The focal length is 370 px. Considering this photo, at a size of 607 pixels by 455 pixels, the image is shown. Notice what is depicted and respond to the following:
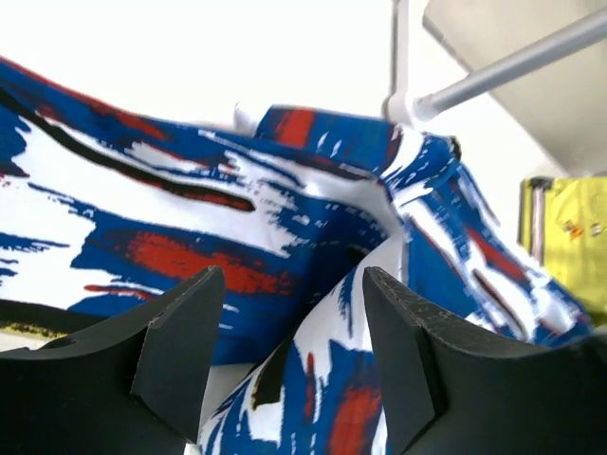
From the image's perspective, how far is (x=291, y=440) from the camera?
226 mm

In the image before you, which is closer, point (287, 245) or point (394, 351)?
point (394, 351)

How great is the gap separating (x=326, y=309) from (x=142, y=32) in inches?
9.46

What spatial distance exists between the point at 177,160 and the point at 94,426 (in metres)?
0.200

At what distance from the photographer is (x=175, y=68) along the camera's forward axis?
282 mm

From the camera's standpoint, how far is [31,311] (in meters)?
0.202

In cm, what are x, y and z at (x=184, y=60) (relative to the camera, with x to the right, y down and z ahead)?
(-9.5, -13.5, 28.7)

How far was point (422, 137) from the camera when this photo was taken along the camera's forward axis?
1.082ft

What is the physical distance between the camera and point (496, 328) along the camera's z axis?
0.455 metres

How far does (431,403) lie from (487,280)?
0.440 metres

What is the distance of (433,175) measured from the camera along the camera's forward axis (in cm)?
33.7

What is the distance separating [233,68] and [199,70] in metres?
0.033

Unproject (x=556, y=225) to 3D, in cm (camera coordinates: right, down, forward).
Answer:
(39.0, -1.2, 57.3)

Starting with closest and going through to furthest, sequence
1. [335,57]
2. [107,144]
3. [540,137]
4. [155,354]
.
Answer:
[155,354] → [107,144] → [335,57] → [540,137]

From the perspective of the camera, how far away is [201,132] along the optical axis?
0.236m

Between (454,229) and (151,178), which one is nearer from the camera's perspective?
(151,178)

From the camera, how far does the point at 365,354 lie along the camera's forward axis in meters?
0.208

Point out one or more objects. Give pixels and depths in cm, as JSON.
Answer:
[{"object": "trousers", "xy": [322, 370], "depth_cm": 21.3}]
